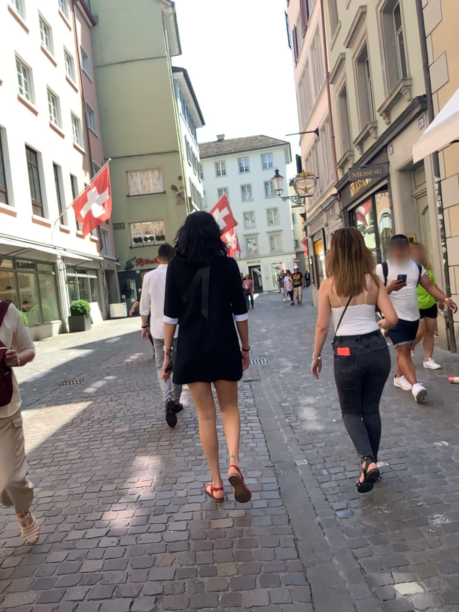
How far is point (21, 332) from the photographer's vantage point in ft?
8.55

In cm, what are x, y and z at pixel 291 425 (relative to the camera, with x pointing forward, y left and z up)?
(445, -53, -105)

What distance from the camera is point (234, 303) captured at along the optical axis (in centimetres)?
302

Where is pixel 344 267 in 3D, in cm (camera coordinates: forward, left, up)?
(305, -67, 22)

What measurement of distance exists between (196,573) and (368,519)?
96 cm

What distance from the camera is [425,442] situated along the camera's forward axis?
3699 mm

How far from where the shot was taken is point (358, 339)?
3041mm

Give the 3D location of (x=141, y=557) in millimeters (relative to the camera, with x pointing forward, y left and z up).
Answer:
(2473, 430, -1216)

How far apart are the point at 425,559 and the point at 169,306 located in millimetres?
1809

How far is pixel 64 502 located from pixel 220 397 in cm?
118

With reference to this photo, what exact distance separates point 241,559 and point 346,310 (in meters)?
1.47

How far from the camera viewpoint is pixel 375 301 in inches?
120

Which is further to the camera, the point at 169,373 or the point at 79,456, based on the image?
the point at 79,456

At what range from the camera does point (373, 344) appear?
3039 mm

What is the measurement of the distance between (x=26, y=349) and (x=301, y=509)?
67.9 inches

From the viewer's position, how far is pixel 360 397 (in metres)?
3.10

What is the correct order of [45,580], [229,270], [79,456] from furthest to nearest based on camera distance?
[79,456] > [229,270] > [45,580]

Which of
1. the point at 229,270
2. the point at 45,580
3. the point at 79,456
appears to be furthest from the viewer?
the point at 79,456

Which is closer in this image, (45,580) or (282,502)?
(45,580)

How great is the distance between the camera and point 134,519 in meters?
2.89

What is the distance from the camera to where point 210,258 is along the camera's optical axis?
115 inches

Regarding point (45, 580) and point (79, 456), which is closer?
point (45, 580)

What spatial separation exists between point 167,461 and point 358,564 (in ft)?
5.93
